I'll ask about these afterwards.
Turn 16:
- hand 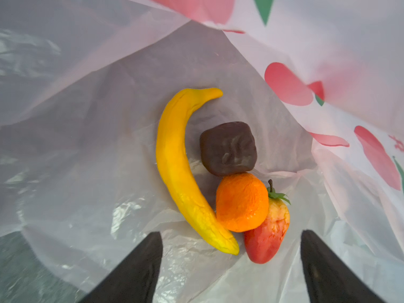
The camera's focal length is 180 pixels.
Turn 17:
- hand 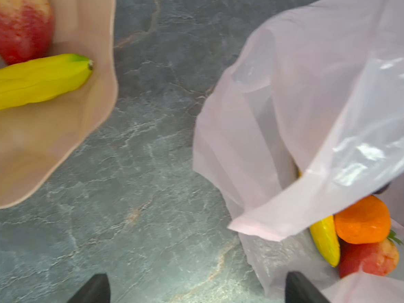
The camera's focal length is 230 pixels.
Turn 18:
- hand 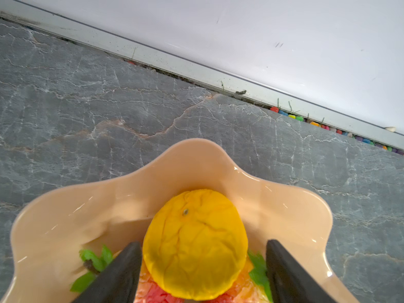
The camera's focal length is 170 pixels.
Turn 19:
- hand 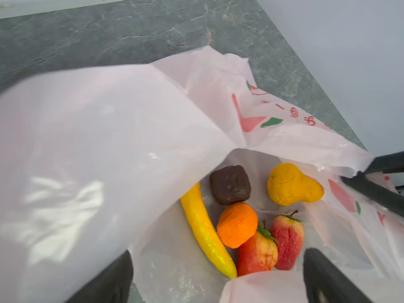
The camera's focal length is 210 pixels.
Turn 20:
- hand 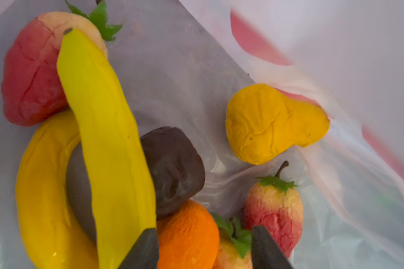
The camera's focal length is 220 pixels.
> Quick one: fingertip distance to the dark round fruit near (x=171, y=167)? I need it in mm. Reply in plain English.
55 mm.
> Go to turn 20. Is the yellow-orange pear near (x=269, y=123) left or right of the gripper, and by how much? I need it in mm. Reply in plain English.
For the yellow-orange pear near (x=269, y=123): 55 mm right.
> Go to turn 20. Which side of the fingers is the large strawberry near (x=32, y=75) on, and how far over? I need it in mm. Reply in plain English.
Roughly 92 mm left.
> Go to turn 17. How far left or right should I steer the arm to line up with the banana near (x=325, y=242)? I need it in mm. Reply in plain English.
159 mm right, roughly.
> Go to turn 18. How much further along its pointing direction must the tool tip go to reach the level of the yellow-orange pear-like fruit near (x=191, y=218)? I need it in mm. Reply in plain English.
Something like 17 mm.
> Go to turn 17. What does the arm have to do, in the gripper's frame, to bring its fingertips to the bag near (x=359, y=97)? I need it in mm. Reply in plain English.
Looks like 78 mm right, 63 mm up and 44 mm forward.
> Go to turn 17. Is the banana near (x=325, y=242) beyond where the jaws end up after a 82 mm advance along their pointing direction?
Yes.
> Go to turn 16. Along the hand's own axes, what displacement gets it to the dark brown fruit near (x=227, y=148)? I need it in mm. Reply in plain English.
The dark brown fruit near (x=227, y=148) is 2 mm right, 1 mm up and 95 mm forward.
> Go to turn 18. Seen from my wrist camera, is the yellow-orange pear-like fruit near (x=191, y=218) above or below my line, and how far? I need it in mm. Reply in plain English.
Roughly 6 mm up.
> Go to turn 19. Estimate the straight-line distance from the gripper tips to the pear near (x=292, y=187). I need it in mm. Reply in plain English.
The fingertips are 260 mm from the pear near (x=292, y=187).
